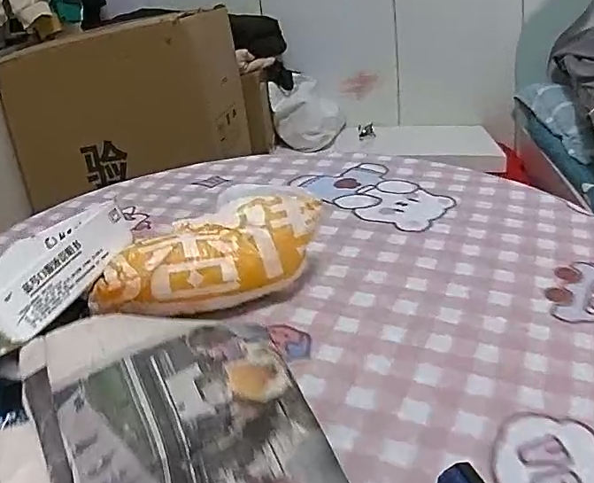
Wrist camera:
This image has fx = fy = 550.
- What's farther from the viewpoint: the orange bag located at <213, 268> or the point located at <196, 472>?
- the orange bag
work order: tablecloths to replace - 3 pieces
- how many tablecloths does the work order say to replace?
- 3 pieces
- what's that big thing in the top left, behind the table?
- a cardboard box
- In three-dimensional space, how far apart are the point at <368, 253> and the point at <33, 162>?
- 38.8 inches
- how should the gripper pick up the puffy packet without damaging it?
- grip it gently and don't squeeze hard, so it doesn't burst or crush what's inside.
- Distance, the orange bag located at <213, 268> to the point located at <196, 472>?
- 5.1 inches
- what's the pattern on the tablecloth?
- it's a pink and white check with cartoon characters printed on it.
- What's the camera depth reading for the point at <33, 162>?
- 42.9 inches
